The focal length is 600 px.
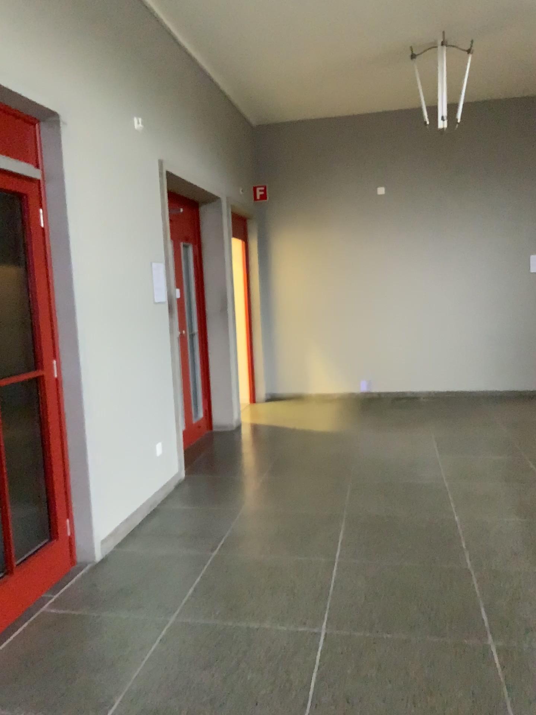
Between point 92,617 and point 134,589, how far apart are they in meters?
0.28

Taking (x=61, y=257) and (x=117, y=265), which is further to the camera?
(x=117, y=265)

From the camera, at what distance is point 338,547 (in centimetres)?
336

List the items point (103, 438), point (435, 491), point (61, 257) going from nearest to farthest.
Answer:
point (61, 257)
point (103, 438)
point (435, 491)

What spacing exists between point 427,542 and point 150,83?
3.67 metres

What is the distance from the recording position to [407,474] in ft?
14.9

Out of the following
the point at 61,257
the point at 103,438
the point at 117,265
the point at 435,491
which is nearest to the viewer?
the point at 61,257

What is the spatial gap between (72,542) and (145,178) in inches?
98.5

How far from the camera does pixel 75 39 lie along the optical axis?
3281 millimetres

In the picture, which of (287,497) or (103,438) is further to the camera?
(287,497)

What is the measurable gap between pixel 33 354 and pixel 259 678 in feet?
6.28

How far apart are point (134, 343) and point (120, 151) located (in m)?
1.26

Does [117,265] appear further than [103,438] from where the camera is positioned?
Yes

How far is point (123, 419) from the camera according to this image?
385cm

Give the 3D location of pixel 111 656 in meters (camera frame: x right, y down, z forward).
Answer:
(-0.63, 1.25, 2.44)

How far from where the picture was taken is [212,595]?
9.45ft

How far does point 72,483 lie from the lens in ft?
10.6

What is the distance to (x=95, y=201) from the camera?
11.4 feet

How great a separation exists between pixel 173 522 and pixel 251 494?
0.67 m

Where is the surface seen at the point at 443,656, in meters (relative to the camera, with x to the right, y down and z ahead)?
(0.70, 1.21, 2.35)

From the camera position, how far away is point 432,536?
345 centimetres

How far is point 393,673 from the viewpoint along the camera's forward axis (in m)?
2.26

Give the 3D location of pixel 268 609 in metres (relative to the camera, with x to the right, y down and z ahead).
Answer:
(0.01, 1.19, 2.74)
